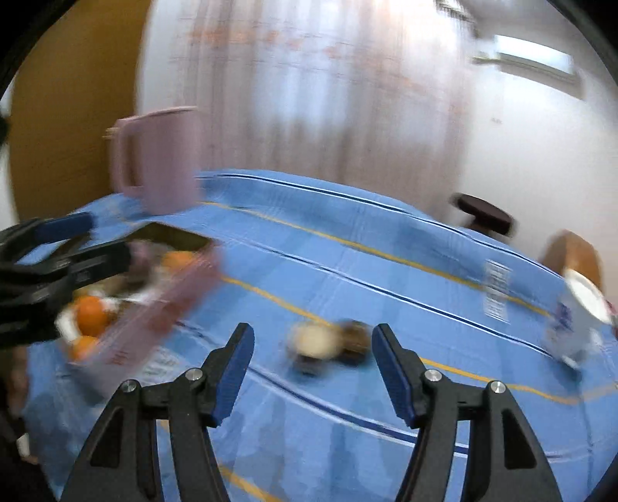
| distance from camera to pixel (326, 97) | 1.02 metres |
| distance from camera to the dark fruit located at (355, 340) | 0.18 metres |
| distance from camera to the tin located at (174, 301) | 0.18 metres |
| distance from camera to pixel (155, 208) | 0.39 metres |
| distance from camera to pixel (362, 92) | 1.07 metres |
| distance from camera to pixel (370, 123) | 1.21 metres |
